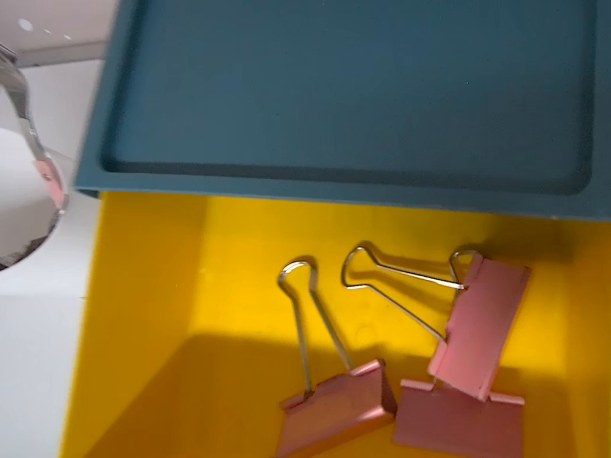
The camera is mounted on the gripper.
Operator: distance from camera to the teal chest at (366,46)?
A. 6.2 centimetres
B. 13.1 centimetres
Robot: B.
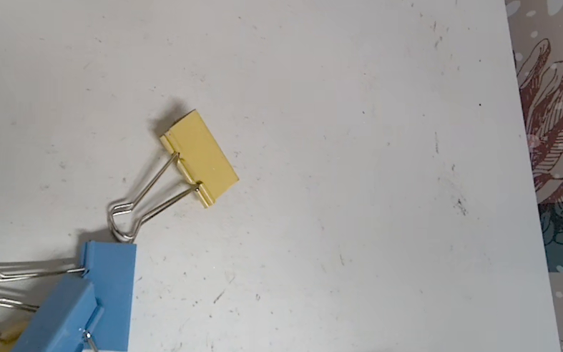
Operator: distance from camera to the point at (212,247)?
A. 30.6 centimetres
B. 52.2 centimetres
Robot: A.
